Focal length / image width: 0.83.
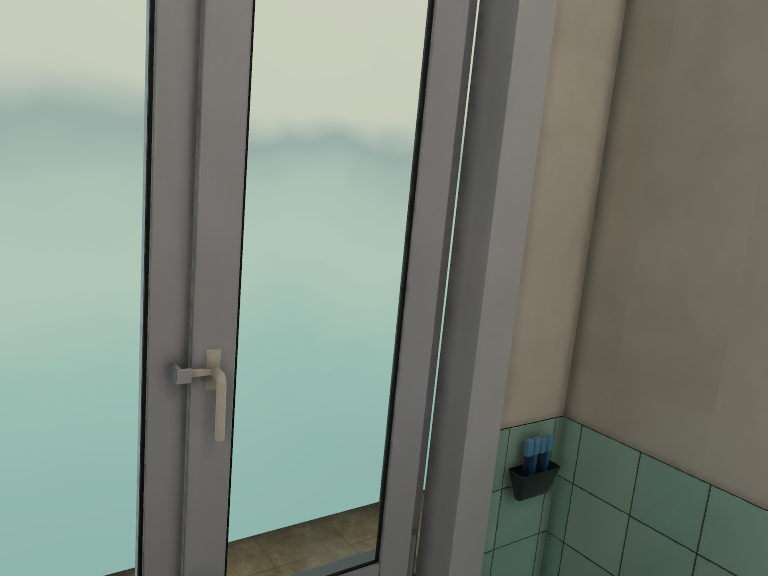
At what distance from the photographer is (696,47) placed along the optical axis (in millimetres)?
1227

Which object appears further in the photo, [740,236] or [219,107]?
[740,236]

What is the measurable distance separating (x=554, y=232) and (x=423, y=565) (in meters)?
0.800

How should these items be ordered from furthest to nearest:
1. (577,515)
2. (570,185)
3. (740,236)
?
1. (577,515)
2. (570,185)
3. (740,236)

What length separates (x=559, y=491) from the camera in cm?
152.9

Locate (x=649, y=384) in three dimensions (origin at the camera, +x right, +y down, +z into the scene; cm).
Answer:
(55.3, 20.1, 133.1)

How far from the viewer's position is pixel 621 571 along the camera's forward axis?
4.575 ft

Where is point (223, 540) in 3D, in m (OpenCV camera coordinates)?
(-0.286, 0.450, 1.140)

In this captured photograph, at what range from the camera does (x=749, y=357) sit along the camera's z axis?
1.164m

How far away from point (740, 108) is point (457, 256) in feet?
1.912

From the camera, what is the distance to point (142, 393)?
3.394 ft

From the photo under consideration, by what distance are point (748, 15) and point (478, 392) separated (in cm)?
85.5

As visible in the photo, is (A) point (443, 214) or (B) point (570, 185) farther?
(B) point (570, 185)

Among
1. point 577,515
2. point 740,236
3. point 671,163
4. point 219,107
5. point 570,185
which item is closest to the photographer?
point 219,107

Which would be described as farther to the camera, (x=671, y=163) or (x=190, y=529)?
(x=671, y=163)

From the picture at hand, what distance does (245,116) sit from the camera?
100.4 cm

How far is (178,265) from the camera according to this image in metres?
1.017

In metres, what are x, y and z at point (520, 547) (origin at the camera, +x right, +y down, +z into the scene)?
(0.325, 0.618, 1.523)

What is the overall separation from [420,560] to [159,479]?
66.8cm

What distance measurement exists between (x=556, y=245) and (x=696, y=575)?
71.0 cm

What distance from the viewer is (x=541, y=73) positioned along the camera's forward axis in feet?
4.009

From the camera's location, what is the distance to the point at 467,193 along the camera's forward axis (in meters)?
1.286

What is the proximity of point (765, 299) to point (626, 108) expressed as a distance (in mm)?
485
